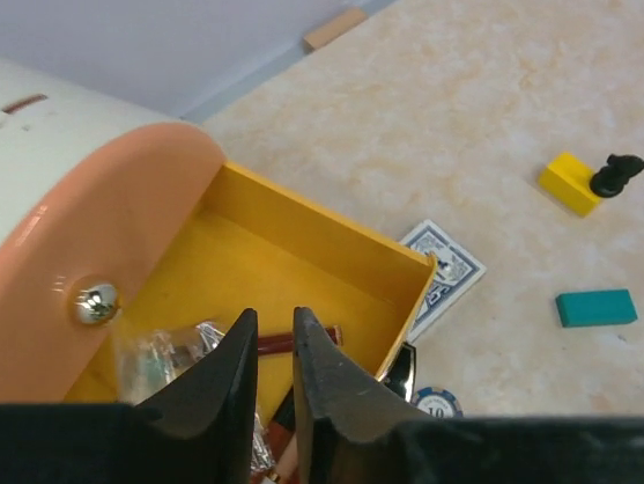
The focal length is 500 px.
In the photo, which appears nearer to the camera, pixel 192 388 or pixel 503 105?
pixel 192 388

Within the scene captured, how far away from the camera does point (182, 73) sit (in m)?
0.499

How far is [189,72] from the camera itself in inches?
19.90

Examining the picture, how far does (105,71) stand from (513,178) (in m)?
0.384

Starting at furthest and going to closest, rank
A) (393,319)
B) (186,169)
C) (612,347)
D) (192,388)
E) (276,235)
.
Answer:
(612,347) > (276,235) > (393,319) > (186,169) > (192,388)

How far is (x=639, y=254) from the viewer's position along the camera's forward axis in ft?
1.418

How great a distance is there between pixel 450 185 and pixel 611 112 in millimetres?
173

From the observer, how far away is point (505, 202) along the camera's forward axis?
459 mm

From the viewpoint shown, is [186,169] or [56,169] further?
[186,169]

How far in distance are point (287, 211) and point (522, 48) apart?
1.268ft

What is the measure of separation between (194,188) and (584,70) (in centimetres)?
44.3

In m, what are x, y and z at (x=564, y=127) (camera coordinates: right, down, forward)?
(0.226, -0.107, 0.493)

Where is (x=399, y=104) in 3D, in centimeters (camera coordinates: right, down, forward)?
(7.6, -13.7, 51.4)

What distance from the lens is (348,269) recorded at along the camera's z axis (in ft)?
0.990

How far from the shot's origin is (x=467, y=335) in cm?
40.6

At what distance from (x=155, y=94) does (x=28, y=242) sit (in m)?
0.360

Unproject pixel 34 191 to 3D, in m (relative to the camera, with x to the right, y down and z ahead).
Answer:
(-0.109, -0.019, 0.180)

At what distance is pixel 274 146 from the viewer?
1.635 feet

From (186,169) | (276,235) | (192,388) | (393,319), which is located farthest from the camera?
(276,235)

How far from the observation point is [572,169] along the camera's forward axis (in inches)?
17.36

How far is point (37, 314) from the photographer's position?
0.622 feet

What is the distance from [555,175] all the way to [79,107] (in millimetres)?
382

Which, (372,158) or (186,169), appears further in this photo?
(372,158)
